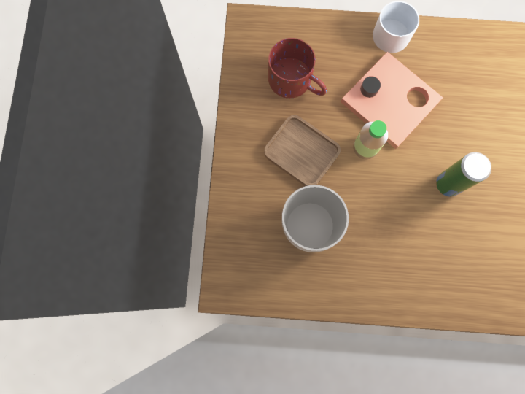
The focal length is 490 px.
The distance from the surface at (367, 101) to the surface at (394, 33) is 17.7 centimeters.
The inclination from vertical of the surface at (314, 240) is 90°.
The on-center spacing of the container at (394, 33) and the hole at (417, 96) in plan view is 15.3 centimeters.
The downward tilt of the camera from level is 78°.
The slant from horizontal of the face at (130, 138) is 90°.
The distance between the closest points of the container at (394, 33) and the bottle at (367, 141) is 19.2 centimeters.
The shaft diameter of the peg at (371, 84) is 3.7 centimeters.
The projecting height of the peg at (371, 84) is 2.2 centimeters.
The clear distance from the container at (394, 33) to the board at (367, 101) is 0.9 centimeters.
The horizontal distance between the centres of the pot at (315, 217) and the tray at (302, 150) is 15.2 centimeters.
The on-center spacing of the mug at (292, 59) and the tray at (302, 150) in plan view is 16.3 centimeters.
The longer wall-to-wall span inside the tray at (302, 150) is 11.7 centimeters.
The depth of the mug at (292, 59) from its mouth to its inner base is 7.6 centimeters.
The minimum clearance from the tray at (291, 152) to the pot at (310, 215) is 2.6 centimeters.
